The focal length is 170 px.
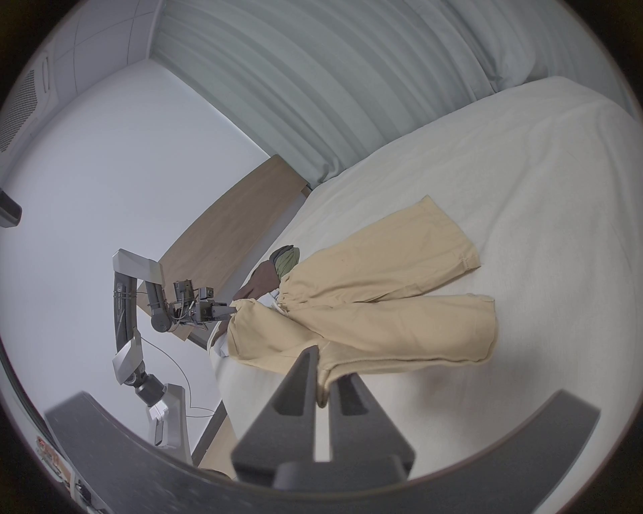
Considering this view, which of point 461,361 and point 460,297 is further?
point 460,297

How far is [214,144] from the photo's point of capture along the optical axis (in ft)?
3.575

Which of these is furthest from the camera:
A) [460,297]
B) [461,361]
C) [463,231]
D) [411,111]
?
[411,111]

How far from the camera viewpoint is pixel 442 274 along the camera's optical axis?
19.4cm

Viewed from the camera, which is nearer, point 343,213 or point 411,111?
point 343,213

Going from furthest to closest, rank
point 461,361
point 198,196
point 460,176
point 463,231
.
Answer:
point 198,196 > point 460,176 > point 463,231 > point 461,361

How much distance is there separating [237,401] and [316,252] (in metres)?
0.435

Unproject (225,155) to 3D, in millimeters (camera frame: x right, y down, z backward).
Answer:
(-743, -812, -1144)

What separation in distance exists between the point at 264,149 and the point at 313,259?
134.9cm

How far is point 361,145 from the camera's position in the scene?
1.034 m

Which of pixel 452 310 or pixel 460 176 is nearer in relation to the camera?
pixel 452 310

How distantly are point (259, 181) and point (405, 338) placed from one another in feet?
4.496

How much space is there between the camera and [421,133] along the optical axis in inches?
26.80

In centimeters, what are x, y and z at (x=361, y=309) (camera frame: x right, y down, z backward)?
(5.8, 7.1, -23.6)

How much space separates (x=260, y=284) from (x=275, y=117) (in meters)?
1.237

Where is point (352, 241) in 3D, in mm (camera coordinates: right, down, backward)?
(74, -39, -390)

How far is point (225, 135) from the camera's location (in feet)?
3.744

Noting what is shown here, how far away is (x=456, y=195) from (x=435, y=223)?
3.94 inches

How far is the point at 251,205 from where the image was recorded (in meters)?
1.161

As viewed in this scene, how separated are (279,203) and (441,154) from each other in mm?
1114

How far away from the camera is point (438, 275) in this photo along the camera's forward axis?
19.8 centimetres

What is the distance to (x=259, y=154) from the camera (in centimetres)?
131.3

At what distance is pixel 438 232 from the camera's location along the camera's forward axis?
0.245 meters
